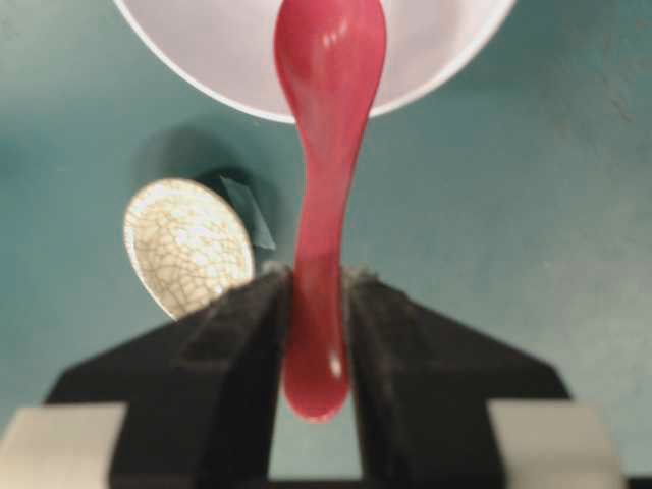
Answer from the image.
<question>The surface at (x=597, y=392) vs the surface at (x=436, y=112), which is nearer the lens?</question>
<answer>The surface at (x=436, y=112) is the nearer one.</answer>
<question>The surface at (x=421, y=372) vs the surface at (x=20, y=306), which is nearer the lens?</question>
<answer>The surface at (x=421, y=372) is the nearer one.</answer>
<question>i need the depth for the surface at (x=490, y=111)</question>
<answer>Its depth is about 11 in.</answer>
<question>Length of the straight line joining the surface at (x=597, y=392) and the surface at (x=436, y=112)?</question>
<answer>Somewhere around 7 in.</answer>
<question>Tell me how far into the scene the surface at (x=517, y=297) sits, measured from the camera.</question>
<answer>13 in or so.</answer>
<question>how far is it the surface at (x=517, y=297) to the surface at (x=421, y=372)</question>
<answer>Just about 10 in.</answer>
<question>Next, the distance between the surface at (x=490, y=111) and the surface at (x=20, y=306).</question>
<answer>approx 11 in</answer>
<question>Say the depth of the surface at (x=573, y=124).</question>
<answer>Estimated at 11 in.</answer>
